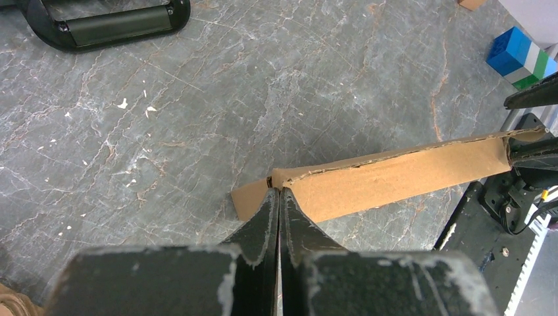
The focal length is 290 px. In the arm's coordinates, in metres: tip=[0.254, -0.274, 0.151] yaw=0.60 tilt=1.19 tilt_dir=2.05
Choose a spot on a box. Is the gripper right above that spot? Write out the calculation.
Box: pixel (339, 187)
Where the gripper would land: (241, 218)
Offset right in the picture ≈ 0.038 m
Offset up in the picture ≈ 0.006 m
Picture right, in the arm's axes = (cos(yaw), sin(yaw)) = (cos(0.60), sin(0.60)) = (0.825, 0.565)
Picture up, in the arm's axes = (-sin(yaw), cos(yaw)) = (-0.565, 0.825)
Move = offset right × picture right + offset up × picture up = 0.038 × (0.825, 0.565) + 0.006 × (-0.565, 0.825) = (0.028, 0.026) m
Target = tip + move = (0.254, -0.274) + (0.028, 0.026) = (0.282, -0.248) m
Length of the move = √(0.028² + 0.026²) = 0.038 m
Lined up (within 0.02 m)? 0.038 ≥ 0.02, so no
